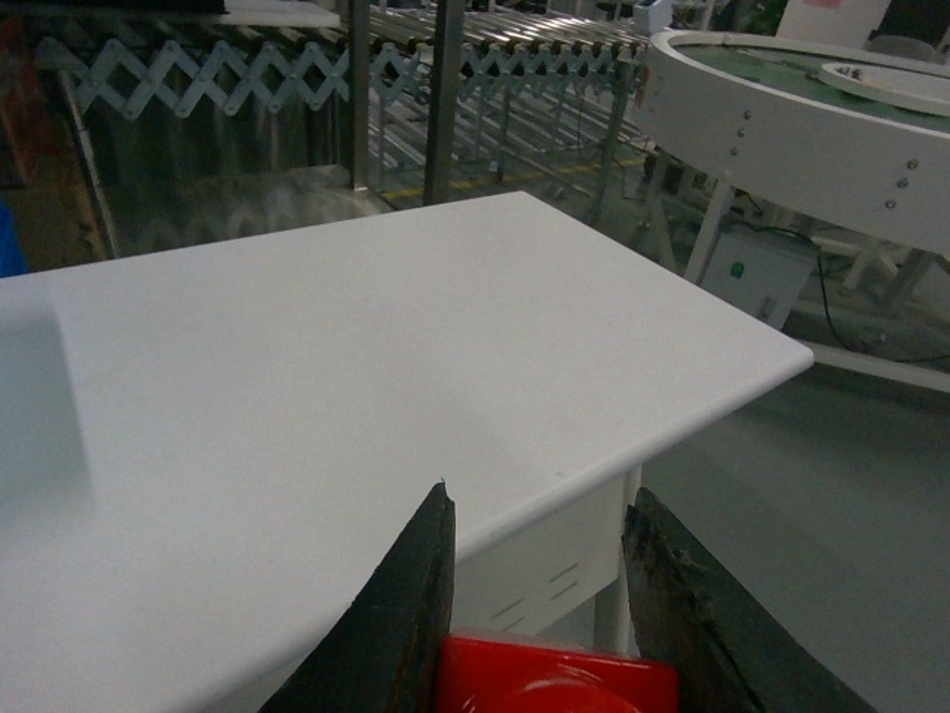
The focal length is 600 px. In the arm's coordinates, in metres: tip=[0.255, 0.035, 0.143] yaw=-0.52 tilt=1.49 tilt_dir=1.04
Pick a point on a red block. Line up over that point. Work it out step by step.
Red block: at (557, 682)
Where the gripper would land: below the picture
Error right in the picture ~ 0.000 m
Error up in the picture ~ -0.034 m, after correcting for the viewing angle (in raw pixels, the point is above the landing spot)
Picture right, in the arm's axes = (cos(yaw), sin(yaw)) = (cos(-0.52), sin(-0.52)) = (0.868, -0.497)
Picture up, in the arm's axes = (-sin(yaw), cos(yaw)) = (0.497, 0.868)
Move = error right * picture right + error up * picture up = 0.000 * (0.868, -0.497) + (-0.034) * (0.497, 0.868) = (-0.017, -0.030) m
Goal = tip + move = (0.255, 0.035) + (-0.017, -0.030) = (0.238, 0.005) m
Distance to move = sqrt((-0.017)**2 + (-0.030)**2) = 0.034 m
Lined up before moving (within 0.02 m)? 0.034 >= 0.02, so no
